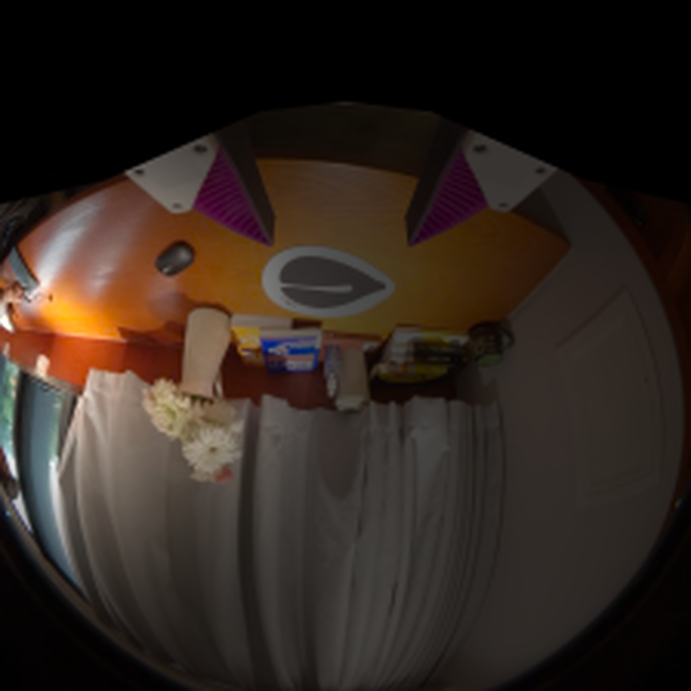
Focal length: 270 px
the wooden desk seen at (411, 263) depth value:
48.3 centimetres
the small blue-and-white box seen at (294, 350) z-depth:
67.4 centimetres
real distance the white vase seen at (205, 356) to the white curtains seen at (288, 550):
52.4 centimetres
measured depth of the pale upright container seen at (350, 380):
68.7 centimetres
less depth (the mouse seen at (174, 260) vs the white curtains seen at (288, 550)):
the mouse
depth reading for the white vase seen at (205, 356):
55.8 centimetres
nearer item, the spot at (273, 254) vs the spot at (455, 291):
the spot at (273, 254)
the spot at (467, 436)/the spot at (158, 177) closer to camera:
the spot at (158, 177)
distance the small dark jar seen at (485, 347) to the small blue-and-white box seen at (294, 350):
48.7 centimetres
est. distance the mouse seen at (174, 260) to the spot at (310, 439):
54.6 centimetres
